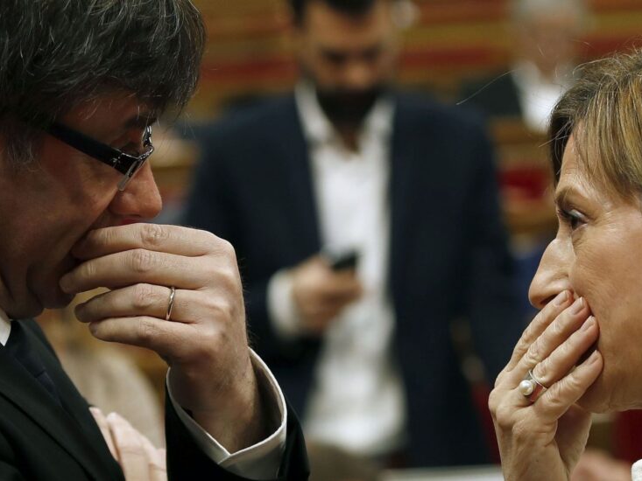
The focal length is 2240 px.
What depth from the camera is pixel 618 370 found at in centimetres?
314

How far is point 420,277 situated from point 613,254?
3.98m

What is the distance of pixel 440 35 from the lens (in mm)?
16762

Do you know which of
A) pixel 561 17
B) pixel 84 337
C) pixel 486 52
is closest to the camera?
pixel 84 337

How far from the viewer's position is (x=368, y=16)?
7523mm

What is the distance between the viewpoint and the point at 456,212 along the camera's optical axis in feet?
23.6

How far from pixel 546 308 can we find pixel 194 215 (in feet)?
13.4

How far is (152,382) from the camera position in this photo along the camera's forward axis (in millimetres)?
7514

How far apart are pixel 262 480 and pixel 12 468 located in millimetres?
497

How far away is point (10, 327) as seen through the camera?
3.27 m

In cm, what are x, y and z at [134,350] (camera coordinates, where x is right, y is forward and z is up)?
(-70, 841, -41)

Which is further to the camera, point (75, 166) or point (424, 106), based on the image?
point (424, 106)

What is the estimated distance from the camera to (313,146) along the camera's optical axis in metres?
7.53

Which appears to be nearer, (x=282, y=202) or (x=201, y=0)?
(x=282, y=202)

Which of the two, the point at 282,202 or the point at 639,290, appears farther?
the point at 282,202

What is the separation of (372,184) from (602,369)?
430 centimetres

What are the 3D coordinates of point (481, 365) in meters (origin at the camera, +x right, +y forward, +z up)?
(0.53, 7.44, -0.42)

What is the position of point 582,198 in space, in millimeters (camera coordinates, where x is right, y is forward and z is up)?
(375, 3209, 61)

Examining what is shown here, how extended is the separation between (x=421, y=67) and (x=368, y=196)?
805 centimetres

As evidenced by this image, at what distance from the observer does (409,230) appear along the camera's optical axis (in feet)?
23.6

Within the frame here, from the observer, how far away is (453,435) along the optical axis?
23.3 ft

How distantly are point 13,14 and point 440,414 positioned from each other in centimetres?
430

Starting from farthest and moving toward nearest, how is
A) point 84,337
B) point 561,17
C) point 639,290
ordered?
point 561,17 > point 84,337 > point 639,290
